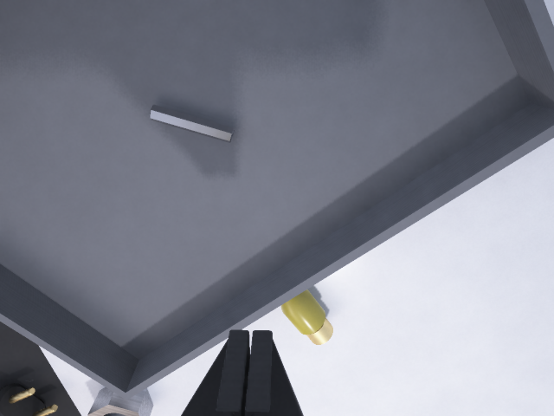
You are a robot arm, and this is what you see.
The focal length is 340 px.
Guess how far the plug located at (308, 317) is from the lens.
around 177 mm
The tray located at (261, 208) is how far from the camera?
around 164 mm
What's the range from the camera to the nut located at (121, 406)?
around 212 mm
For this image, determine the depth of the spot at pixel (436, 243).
around 178 mm
